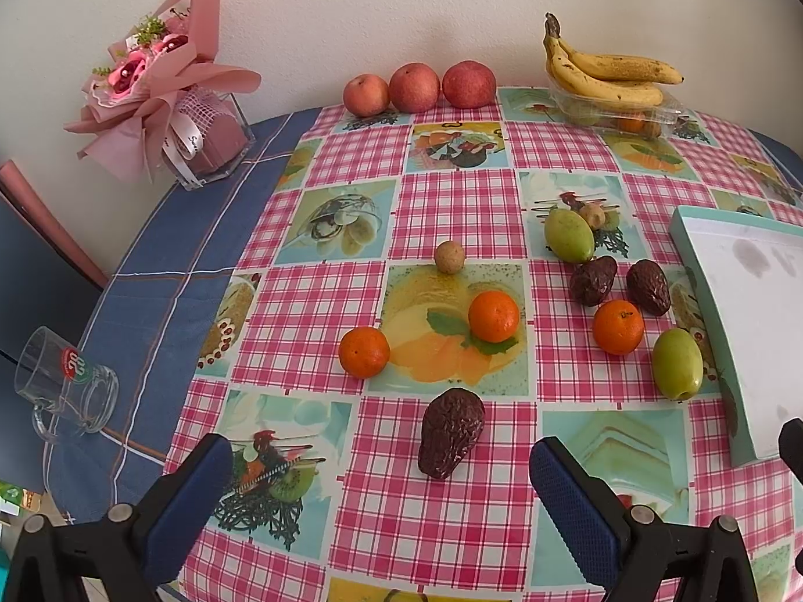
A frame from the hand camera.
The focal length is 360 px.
[request] Given the lone avocado @ x=450, y=433, is the bouquet @ x=162, y=79 left or right of it in the image?
[reply] left
[request] To get the bouquet @ x=162, y=79 onto the lone avocado @ x=450, y=433, is the required image direction down or up?
[reply] down
[request] Is the lone avocado @ x=450, y=433 thinner than 2 centimetres in width? Reply YES or NO.
[reply] NO
